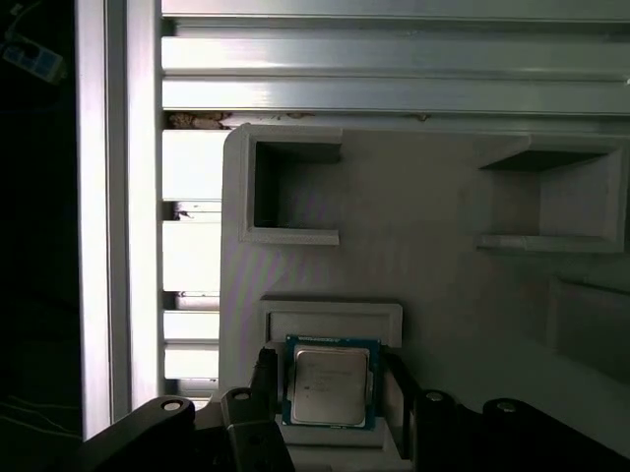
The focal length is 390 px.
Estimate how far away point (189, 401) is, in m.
0.104
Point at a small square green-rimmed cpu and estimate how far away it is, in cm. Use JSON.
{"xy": [331, 383], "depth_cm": 15.4}
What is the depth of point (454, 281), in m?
0.166
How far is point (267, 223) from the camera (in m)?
0.148
